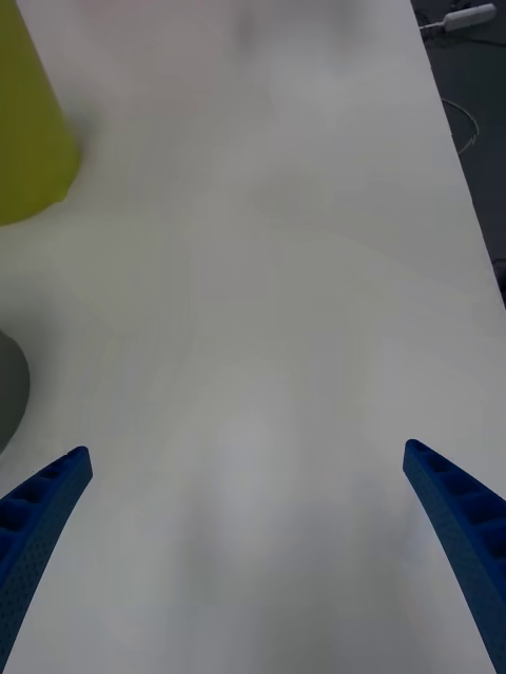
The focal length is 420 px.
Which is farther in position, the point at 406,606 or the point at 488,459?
the point at 488,459

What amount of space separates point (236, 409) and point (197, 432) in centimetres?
3.7

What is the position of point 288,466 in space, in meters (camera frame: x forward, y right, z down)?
(0.319, 0.028, 0.098)

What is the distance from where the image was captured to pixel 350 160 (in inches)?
17.69

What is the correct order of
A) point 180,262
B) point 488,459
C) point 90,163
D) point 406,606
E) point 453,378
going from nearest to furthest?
point 406,606 < point 488,459 < point 453,378 < point 180,262 < point 90,163

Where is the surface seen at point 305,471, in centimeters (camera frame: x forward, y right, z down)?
(31.6, 4.1, 10.1)

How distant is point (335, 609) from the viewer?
0.277 metres

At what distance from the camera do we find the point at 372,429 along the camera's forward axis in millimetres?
326

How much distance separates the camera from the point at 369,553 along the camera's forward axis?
29.0cm

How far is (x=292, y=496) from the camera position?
309 millimetres

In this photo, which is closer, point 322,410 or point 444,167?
point 322,410

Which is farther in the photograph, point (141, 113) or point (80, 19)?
point (80, 19)

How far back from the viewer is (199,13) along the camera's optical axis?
58.8 centimetres

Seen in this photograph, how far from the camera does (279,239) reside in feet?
1.348

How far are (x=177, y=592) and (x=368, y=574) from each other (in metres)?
0.134

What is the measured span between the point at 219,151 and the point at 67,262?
20.9 centimetres

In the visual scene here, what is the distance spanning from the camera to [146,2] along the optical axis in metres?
0.609

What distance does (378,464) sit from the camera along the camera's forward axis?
1.032ft

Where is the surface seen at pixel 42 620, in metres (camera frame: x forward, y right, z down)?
(0.287, -0.146, 0.198)

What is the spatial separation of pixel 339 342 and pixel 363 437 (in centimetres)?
8.3

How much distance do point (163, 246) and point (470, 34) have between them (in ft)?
7.024

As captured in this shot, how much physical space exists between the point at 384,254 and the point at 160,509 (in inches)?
11.76

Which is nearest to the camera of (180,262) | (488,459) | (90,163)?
(488,459)
